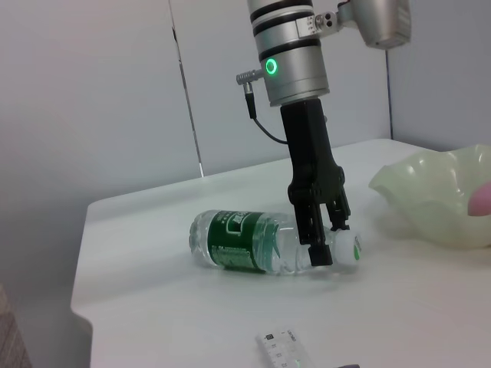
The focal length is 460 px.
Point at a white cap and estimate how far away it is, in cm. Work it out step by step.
Location: (348, 241)
Endpoints: (344, 264), (350, 230)
Size in the image = √((350 - 344)² + (264 - 230)²) = 35 px
Actual size ≈ 3.2 cm
Depth = focal length · actual size / size in the image = 460 · 3.2 / 35 = 42.1 cm
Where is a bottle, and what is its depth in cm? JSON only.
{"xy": [231, 239], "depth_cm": 46.5}
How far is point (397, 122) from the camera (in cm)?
93.1
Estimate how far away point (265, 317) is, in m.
0.399
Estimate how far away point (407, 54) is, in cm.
85.1
